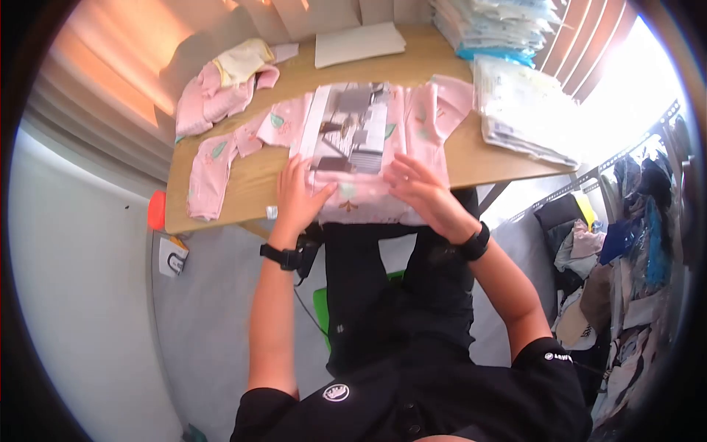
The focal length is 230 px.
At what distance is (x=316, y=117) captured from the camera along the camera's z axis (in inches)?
18.95

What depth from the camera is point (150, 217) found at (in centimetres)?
149.7

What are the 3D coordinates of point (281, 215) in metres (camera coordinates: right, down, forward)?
(-0.133, 0.004, 0.383)

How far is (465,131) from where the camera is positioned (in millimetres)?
414

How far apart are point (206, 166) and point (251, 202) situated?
8.60 inches

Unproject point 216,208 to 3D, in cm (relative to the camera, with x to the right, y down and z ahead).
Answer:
(-33.0, -1.0, 46.0)

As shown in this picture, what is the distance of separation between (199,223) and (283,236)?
29.3 centimetres

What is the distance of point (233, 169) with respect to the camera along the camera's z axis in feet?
1.62

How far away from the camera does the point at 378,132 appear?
444mm

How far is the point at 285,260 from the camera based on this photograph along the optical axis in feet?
1.15

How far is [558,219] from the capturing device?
0.86 metres

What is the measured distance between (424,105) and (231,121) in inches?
20.68

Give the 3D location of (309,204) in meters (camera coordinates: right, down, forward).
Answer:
(-0.085, -0.015, 0.397)

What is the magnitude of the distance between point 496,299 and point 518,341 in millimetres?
89

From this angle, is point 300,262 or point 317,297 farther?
point 317,297

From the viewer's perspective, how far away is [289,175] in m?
0.42

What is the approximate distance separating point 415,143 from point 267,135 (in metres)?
0.34

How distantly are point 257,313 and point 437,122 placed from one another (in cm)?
51.1

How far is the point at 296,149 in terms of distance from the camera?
1.529ft
